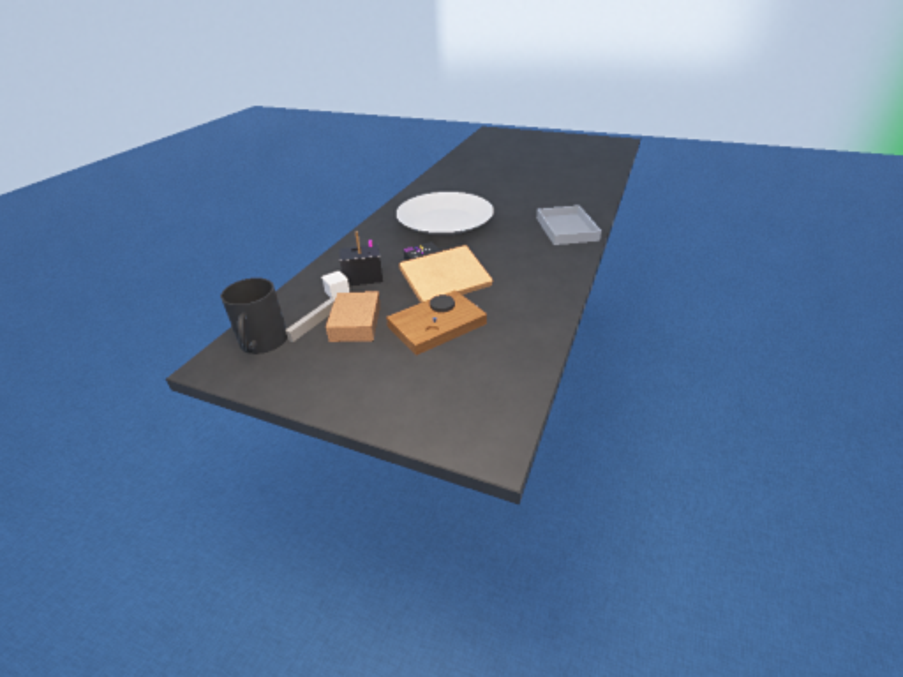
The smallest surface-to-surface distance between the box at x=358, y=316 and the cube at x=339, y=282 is 3.2cm.
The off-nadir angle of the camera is 52 degrees.
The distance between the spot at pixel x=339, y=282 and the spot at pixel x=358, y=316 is 13.2cm.
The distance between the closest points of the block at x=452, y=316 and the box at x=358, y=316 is 2.1cm.
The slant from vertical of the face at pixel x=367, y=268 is 0 degrees.
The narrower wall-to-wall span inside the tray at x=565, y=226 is 10.4cm.
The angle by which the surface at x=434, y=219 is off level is 1 degree.
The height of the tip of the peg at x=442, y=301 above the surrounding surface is 1.0cm.
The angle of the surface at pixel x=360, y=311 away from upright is 90 degrees.
